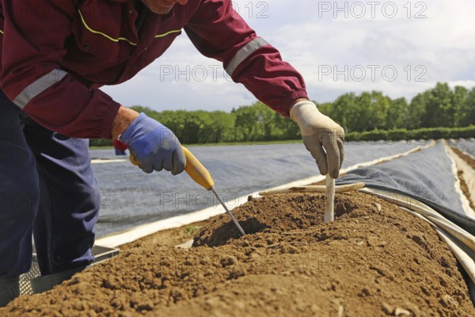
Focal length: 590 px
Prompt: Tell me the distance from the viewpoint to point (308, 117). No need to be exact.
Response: Looks like 125 cm.

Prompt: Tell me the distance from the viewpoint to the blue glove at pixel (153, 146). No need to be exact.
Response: Looks like 109 cm.

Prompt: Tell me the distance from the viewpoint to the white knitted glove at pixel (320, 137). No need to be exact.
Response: Looks like 124 cm.

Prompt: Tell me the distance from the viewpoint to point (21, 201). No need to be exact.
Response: Looks like 116 cm.

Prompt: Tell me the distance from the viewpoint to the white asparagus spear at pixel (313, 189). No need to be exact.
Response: Looks like 147 cm.

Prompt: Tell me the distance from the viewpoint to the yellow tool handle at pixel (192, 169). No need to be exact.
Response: Looks like 120 cm.

